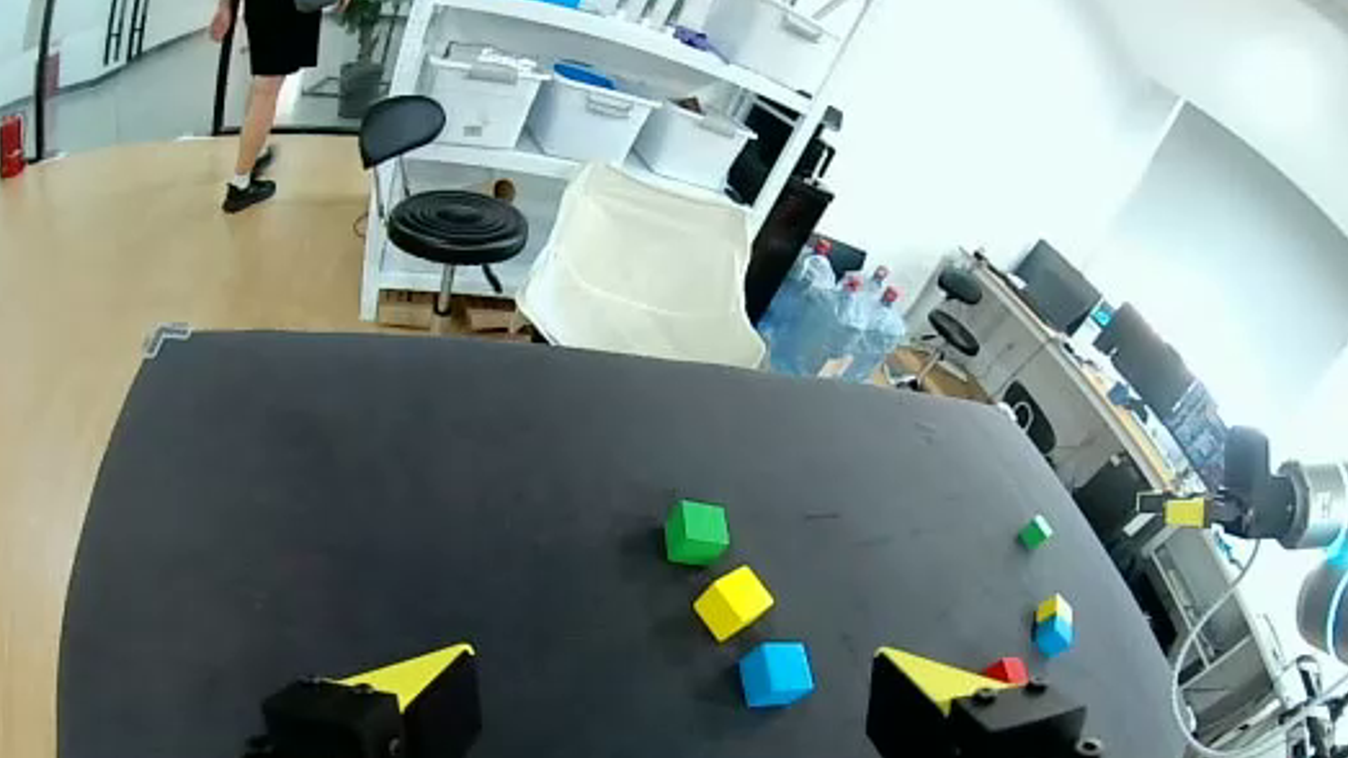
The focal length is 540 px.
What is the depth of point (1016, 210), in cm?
245.7
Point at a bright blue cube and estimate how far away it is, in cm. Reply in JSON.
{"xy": [1050, 632], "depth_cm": 43.5}
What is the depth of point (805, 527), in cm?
42.8
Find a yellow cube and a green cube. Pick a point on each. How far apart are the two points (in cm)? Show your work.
Yellow cube: pixel (735, 599), depth ≈ 31.2 cm
Green cube: pixel (694, 534), depth ≈ 33.4 cm
Difference in the image plane ≈ 4.3 cm
Depth difference = 33.4 - 31.2 = 2.2 cm
Total distance = √(difference in the image plane² + depth difference²) = √(4.3² + 2.2²) = 4.8 cm
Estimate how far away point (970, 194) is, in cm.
233.2
